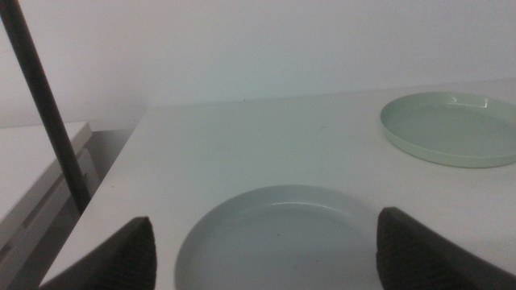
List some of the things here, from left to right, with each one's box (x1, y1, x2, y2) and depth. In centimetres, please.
black pole: [0, 0, 90, 213]; 31.7 cm
gray plate: [175, 185, 382, 290]; 33.6 cm
light green plate: [381, 92, 516, 168]; 48.9 cm

